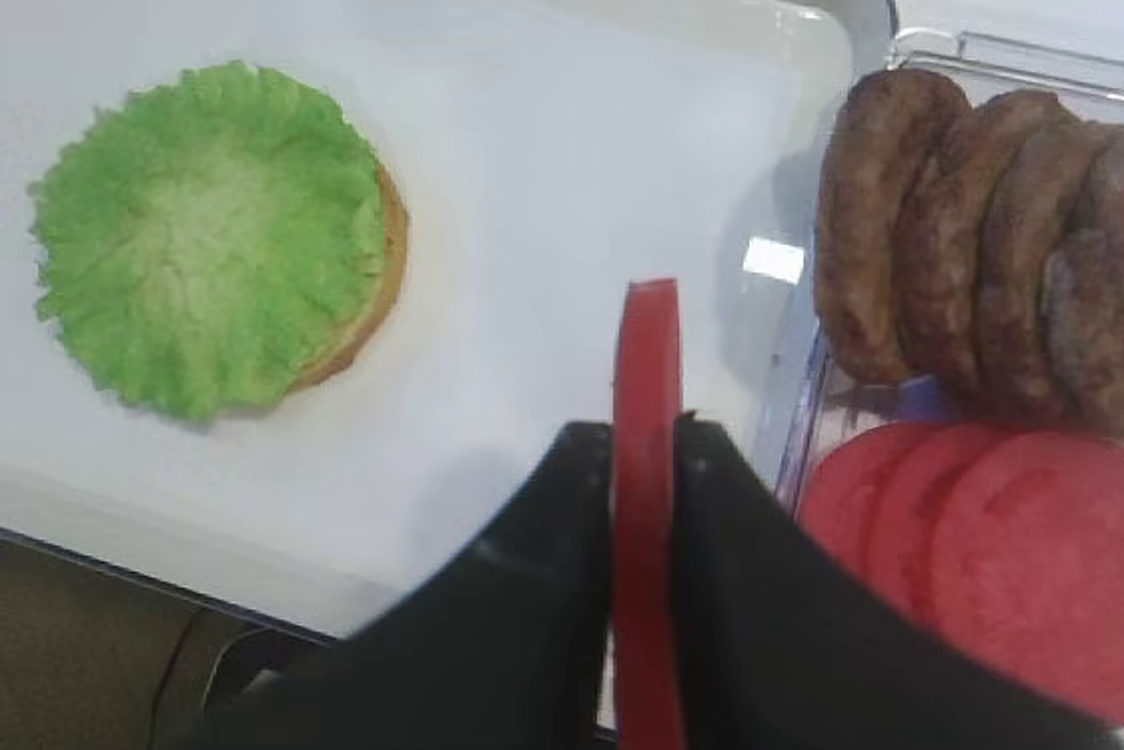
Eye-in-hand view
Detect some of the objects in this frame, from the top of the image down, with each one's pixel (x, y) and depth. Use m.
- brown meat patty: [890, 123], 0.256 m
- brown meat patty: [942, 217], 0.259 m
- green lettuce leaf: [213, 235], 0.322 m
- brown burger bun: [353, 337], 0.319 m

